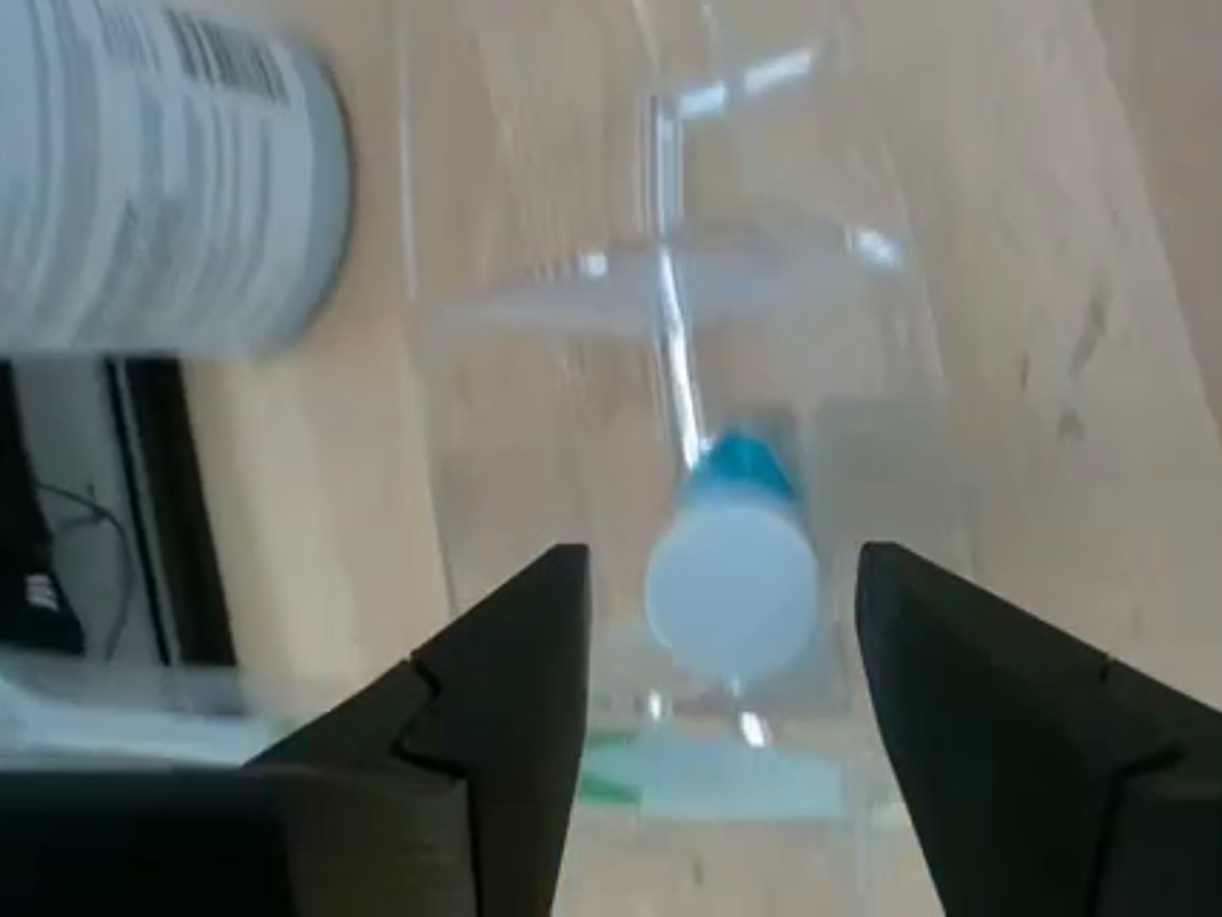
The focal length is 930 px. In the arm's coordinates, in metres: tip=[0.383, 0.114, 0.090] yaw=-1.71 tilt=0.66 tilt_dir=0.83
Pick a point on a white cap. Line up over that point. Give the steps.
White cap: at (730, 570)
Where the gripper would land: (719, 574)
Offset right in the picture ≈ 0.001 m
Offset up in the picture ≈ 0.000 m
Picture right, in the arm's axes = (cos(yaw), sin(yaw)) = (cos(-1.71), sin(-1.71)) = (-0.139, -0.990)
Picture up, in the arm's axes = (-sin(yaw), cos(yaw)) = (0.990, -0.139)
Move = offset right × picture right + offset up × picture up = 0.001 × (-0.139, -0.990) + 0.000 × (0.990, -0.139) = (0.000, -0.001) m
Target = tip + move = (0.383, 0.114) + (0.000, -0.001) = (0.383, 0.113) m
Distance to move = √(0.000² + (-0.001)²) = 0.001 m
Lined up before moving (within 0.02 m)? 0.001 < 0.02, so yes
